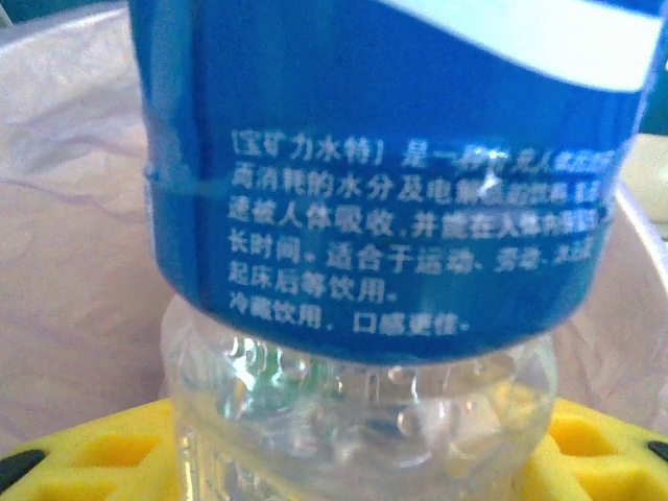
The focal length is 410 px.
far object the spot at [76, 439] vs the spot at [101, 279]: The spot at [101, 279].
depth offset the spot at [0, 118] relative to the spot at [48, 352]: -2.1 inches.
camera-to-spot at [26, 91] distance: 5.9 inches.
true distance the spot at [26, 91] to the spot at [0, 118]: 0.5 inches.
